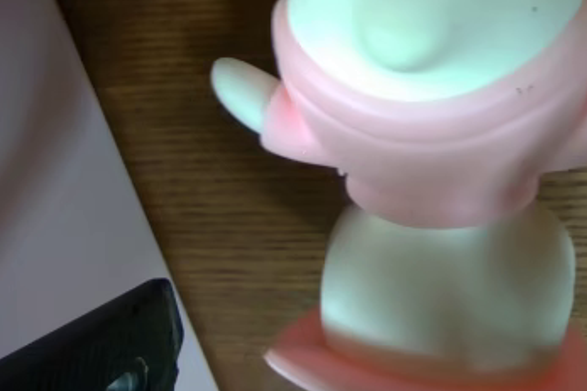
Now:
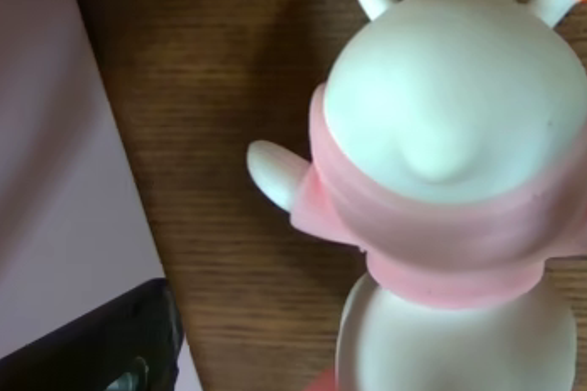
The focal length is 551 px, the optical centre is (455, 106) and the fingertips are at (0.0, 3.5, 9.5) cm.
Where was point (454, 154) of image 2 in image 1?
[423, 38]
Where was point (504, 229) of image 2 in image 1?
[487, 129]
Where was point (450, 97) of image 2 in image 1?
out of view
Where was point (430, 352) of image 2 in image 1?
[419, 277]
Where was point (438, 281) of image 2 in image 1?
[421, 197]
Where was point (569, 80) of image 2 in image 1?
out of view
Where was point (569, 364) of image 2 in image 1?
[567, 291]
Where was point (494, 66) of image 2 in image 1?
out of view
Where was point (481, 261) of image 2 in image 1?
[465, 170]
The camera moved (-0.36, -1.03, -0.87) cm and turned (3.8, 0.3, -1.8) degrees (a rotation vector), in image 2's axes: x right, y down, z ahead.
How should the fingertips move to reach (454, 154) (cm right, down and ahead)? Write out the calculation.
Match in image 1: (423, 38)
Lens distortion: small
Corrected for the turn = (423, 38) rotated by (-3.8, -0.3, 1.8) degrees = (422, 74)
Disparity in y = 74 - 154 = -80 px
Pixels from centre = 74 - 106 = -32 px
Depth = (focal length * move down - pixels from centre * move ahead) / disparity = (551 * (-1.03) - (-32) * (-0.87)) / (-80) = (-567.53 - 27.84) / (-80) = -595.37 / (-80) = 7.4 cm
Right of the camera = (x - centre x) * depth / focal length = (454 - 455) * 7.4 / 551 = 0.0 cm
Down from the camera = (y - centre y) * depth / focal length = (154 - 106) * 7.4 / 551 = 0.6 cm
From the fingertips = (right, down, depth) - fingertips = (0.0, 0.6, 7.4) - (0.0, 3.5, 9.5) = (0.0, -2.9, -2.1) cm
Between the fingers? no
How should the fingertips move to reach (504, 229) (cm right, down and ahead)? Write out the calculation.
Match in image 1: (487, 129)
Lens distortion: small
Corrected for the turn = (487, 129) rotated by (-3.8, -0.3, 1.8) degrees = (483, 167)
Disparity in y = 167 - 229 = -62 px
Pixels from centre = 167 - 106 = 61 px
Depth = (focal length * move down - pixels from centre * move ahead) / disparity = (551 * (-1.03) - 61 * (-0.87)) / (-62) = (-567.53 - (-53.07)) / (-62) = -514.46 / (-62) = 8.3 cm
Right of the camera = (x - centre x) * depth / focal length = (504 - 455) * 8.3 / 551 = 0.7 cm
Down from the camera = (y - centre y) * depth / focal length = (229 - 106) * 8.3 / 551 = 1.9 cm
From the fingertips = (right, down, depth) - fingertips = (0.7, 1.9, 8.3) - (0.0, 3.5, 9.5) = (0.7, -1.6, -1.2) cm
Between the fingers? no
